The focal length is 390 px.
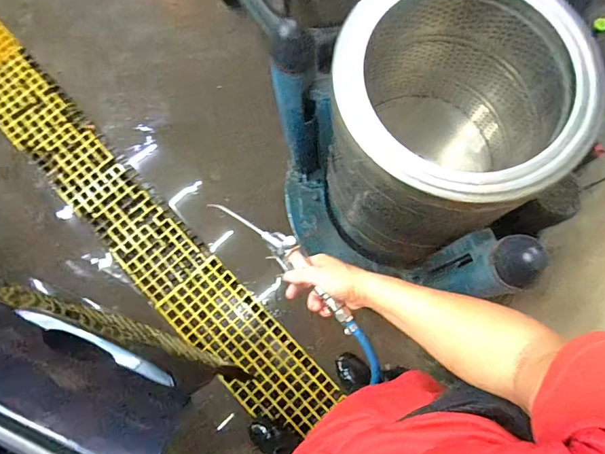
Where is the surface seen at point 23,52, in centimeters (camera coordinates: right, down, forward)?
(-112.6, -70.4, 170.1)

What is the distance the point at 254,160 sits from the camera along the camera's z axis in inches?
65.74

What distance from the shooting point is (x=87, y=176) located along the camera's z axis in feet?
5.17

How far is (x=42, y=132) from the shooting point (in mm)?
1610

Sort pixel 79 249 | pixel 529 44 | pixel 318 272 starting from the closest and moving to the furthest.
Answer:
1. pixel 318 272
2. pixel 529 44
3. pixel 79 249

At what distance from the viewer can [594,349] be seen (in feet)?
0.85

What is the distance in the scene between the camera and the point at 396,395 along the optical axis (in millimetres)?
472

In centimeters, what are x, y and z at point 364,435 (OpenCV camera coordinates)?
(6.6, 22.1, 40.0)

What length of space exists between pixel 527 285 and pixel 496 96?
22.36 inches

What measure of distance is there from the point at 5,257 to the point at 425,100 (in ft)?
6.09

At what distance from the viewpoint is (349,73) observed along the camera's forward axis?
71.2 cm

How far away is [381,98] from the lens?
3.840ft

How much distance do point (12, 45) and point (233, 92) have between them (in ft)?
2.98

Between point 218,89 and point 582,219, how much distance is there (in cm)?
140.1

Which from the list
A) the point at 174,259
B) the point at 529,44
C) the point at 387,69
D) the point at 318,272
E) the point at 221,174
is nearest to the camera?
the point at 318,272

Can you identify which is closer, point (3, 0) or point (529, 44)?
point (529, 44)

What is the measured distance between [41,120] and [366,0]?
1441 millimetres

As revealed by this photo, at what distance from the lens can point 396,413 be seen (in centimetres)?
42.4

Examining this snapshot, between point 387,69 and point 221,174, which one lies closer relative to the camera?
point 387,69

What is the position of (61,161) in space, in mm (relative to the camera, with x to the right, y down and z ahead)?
(-923, -249, 1588)

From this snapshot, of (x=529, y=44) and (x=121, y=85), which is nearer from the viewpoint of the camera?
(x=529, y=44)

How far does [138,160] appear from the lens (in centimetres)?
159.5

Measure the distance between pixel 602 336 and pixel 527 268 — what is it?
1.332 feet
